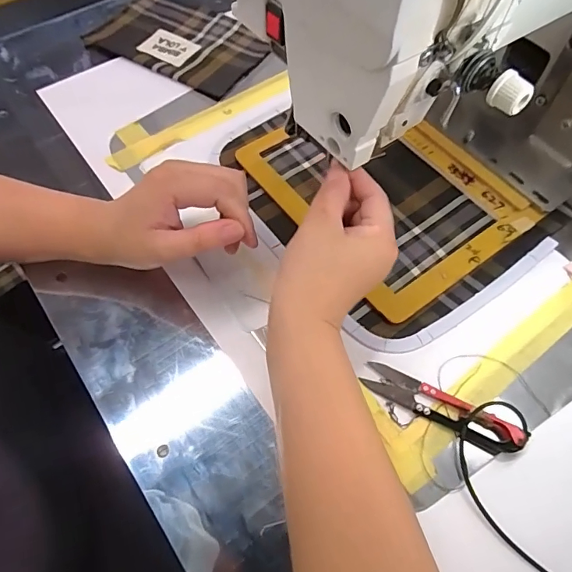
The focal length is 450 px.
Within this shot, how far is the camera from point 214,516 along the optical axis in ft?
0.901

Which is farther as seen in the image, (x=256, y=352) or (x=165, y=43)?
(x=165, y=43)

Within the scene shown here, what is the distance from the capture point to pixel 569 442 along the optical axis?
292 mm

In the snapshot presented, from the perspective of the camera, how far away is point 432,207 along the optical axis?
38.6cm

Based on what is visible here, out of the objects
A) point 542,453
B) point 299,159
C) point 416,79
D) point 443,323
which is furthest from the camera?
point 299,159

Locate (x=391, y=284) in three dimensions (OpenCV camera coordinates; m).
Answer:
(0.082, -0.002, 0.349)

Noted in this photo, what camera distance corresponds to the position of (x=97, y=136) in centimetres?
41.6

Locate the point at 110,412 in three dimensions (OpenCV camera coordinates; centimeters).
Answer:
(-11.8, 8.5, 30.2)

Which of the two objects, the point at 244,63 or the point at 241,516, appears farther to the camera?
the point at 244,63

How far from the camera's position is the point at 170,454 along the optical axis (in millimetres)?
288

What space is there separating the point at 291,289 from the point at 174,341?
0.362 ft

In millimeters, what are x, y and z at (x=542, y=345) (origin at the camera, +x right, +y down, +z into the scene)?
(184, 43, 323)

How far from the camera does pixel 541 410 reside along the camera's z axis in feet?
0.992

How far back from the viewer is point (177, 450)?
0.289 meters

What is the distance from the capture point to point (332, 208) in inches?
11.05

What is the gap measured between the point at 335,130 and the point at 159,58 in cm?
28.0

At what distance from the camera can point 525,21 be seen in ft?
0.892

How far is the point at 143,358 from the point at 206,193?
0.416ft

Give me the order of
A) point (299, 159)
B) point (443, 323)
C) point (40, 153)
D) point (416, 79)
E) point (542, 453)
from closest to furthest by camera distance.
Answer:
point (416, 79)
point (542, 453)
point (443, 323)
point (299, 159)
point (40, 153)

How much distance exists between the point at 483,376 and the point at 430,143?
216 mm

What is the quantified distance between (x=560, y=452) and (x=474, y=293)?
12.0 cm

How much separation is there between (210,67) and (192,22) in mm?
87

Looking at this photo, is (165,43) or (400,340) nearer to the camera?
(400,340)
